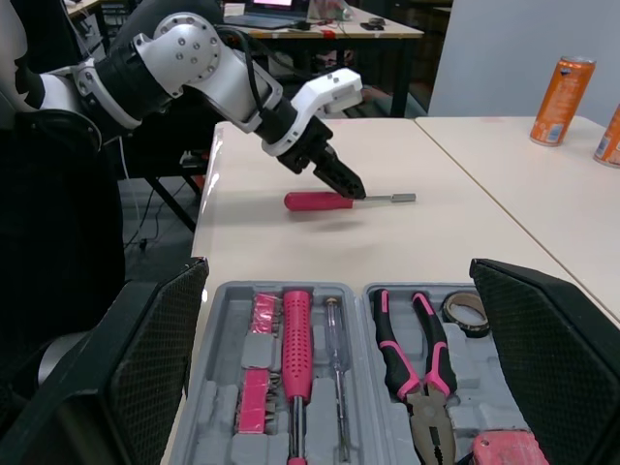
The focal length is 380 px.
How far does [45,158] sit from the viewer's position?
0.998 feet

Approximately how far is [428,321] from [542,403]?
9.38 inches

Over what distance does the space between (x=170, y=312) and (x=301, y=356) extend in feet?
0.695

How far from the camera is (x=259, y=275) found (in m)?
0.376

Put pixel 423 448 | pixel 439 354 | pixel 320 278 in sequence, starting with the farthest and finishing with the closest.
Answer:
pixel 320 278, pixel 439 354, pixel 423 448

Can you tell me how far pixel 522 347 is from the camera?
0.259 ft

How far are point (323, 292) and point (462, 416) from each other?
13.9 cm

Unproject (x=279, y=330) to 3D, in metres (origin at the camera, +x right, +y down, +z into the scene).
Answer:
(-0.026, 0.077, 0.306)

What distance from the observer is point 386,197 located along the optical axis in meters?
0.497

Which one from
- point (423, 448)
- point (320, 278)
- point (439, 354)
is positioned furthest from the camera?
point (320, 278)

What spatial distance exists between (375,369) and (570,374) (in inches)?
8.40

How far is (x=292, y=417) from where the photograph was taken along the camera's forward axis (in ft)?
0.800

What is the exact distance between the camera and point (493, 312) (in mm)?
92

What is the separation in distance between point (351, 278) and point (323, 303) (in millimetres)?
56

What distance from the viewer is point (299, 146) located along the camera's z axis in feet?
1.287

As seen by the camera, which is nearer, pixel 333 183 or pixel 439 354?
pixel 439 354

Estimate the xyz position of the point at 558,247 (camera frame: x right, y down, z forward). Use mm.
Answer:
(275, 14, 422)

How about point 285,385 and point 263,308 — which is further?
point 263,308

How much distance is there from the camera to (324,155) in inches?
15.92

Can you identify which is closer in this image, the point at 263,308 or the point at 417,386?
the point at 417,386

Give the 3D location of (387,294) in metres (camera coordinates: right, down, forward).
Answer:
(0.066, 0.051, 0.332)

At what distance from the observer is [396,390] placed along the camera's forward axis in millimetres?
257
